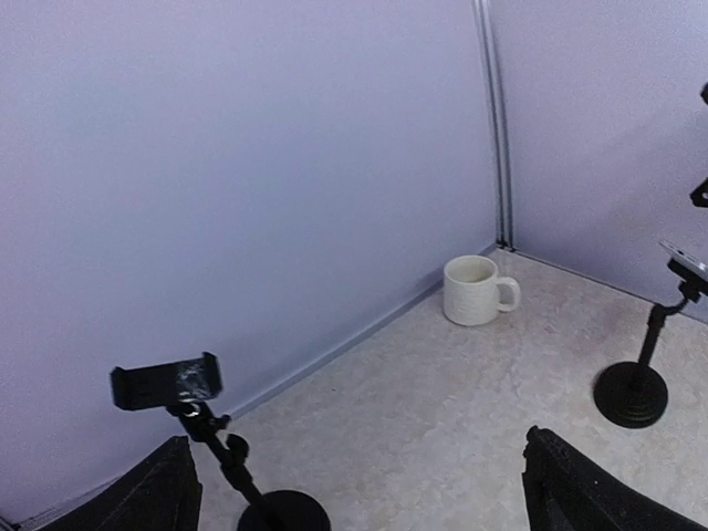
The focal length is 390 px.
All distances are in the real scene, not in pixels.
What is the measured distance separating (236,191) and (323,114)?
17.0 centimetres

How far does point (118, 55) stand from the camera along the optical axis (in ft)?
1.151

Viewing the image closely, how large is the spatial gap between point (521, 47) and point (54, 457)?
107.5cm

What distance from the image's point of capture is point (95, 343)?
1.404ft

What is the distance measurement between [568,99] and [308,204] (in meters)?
0.519

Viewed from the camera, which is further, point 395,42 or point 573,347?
point 395,42

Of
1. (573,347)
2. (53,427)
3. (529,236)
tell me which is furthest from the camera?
(529,236)

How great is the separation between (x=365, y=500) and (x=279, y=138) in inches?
18.68

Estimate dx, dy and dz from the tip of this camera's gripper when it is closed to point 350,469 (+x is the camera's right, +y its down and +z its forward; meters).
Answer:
(-0.007, 0.203, 0.350)

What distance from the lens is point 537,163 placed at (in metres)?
0.737

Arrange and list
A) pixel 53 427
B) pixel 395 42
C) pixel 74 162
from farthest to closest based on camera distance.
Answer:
1. pixel 395 42
2. pixel 53 427
3. pixel 74 162

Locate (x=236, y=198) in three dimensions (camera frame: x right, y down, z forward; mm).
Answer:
(-157, -90, 498)

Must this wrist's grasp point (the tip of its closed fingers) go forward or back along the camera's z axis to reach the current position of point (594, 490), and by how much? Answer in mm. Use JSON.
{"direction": "back", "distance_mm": 35}

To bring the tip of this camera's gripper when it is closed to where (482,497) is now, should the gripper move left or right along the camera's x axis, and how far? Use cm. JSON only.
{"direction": "right", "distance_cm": 14.3}

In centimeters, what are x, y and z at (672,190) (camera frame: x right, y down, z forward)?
(55.3, -13.2, 51.6)

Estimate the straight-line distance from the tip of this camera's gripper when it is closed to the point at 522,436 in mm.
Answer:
428

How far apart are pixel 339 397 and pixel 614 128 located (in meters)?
0.657

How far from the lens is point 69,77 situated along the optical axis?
12.75 inches

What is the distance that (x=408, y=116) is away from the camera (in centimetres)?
62.8

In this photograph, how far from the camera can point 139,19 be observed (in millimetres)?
348

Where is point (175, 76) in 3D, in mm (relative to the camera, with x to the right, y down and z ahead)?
(-217, -229, 400)

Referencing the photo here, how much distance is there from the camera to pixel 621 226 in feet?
2.083

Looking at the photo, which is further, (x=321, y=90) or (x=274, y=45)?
(x=321, y=90)

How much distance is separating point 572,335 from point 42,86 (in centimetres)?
80.4

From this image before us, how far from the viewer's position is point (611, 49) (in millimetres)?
494

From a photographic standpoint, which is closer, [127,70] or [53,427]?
[127,70]

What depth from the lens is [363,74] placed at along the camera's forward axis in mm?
553
